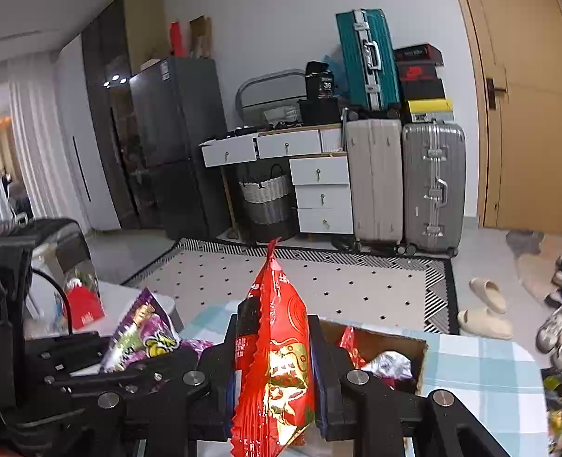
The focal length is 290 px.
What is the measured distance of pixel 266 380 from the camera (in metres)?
0.077

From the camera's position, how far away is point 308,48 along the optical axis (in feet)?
6.367

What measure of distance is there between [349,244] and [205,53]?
2.104m

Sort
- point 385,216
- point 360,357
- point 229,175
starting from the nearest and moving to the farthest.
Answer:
point 360,357 → point 385,216 → point 229,175

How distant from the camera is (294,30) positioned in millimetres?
1913

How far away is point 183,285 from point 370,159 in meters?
1.489

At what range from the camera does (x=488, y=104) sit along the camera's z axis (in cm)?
155.6

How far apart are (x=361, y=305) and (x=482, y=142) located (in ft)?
5.094

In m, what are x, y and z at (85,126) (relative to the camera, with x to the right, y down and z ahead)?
(-2.338, -1.298, 2.718)

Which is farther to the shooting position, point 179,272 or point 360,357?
point 179,272

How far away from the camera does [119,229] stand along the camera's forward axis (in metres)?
3.197

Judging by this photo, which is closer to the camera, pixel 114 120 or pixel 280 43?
pixel 280 43

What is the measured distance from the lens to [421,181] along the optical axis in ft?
5.159

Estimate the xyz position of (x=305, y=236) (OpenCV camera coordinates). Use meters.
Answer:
(0.195, 0.065, 2.243)

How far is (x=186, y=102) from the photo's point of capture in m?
2.079

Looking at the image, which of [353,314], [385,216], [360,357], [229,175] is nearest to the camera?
[360,357]

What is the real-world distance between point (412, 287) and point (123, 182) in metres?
3.008

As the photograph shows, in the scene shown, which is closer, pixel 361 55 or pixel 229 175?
pixel 361 55

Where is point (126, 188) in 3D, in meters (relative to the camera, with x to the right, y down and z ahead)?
(-1.748, -0.486, 2.891)

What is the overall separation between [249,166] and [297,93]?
0.703m

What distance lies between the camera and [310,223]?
2.075 m

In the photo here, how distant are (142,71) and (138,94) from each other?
0.221 m

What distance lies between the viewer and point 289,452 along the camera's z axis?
319mm
